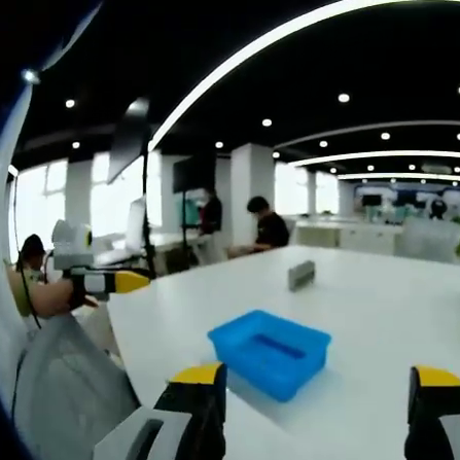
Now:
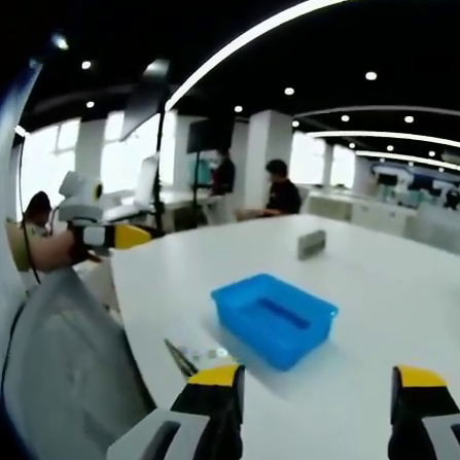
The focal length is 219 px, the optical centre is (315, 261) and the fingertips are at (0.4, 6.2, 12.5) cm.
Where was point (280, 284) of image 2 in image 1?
[274, 319]
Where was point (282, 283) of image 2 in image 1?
[276, 318]
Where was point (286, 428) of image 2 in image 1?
[290, 455]
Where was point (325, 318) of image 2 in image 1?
[320, 347]
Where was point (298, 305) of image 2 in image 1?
[293, 337]
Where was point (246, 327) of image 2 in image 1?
[244, 364]
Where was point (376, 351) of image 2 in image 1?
[374, 369]
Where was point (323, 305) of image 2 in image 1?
[317, 334]
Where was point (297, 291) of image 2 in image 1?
[291, 324]
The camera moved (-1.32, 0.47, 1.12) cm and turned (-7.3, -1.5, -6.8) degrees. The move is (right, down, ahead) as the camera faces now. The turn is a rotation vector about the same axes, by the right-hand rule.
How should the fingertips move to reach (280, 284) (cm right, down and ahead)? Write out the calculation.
Same point in image 1: (274, 319)
Lens distortion: small
Without the rotation = (274, 319) rotated by (7.3, 1.5, 6.8) degrees = (276, 285)
Parallax in x = 276 - 280 = -4 px, too small to triangulate
Depth by eye ≈ 37.7 cm
Right of the camera ≈ -6.2 cm
Down from the camera ≈ 3.9 cm
From the fingertips = (right, down, depth) - fingertips = (-6.2, 3.9, 37.7) - (0.4, 6.2, 12.5) = (-6.6, -2.3, 25.2) cm
Would closing now pinch that exact spot? no
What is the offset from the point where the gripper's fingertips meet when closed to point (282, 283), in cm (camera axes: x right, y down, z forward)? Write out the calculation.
Same point in image 1: (276, 318)
Lens distortion: small
Without the rotation = (276, 318) rotated by (7.3, 1.5, 6.8) degrees = (278, 284)
Parallax in x = 278 - 282 = -4 px, too small to triangulate
Depth by eye ≈ 37.4 cm
Right of the camera = (x - centre x) × depth / focal length = (282 - 315) × 37.4 / 219 = -5.6 cm
Down from the camera = (y - centre y) × depth / focal length = (283 - 261) × 37.4 / 219 = 3.8 cm
From the fingertips = (right, down, depth) - fingertips = (-5.6, 3.8, 37.4) - (0.4, 6.2, 12.5) = (-6.0, -2.4, 24.9) cm
Would closing now pinch that exact spot? no
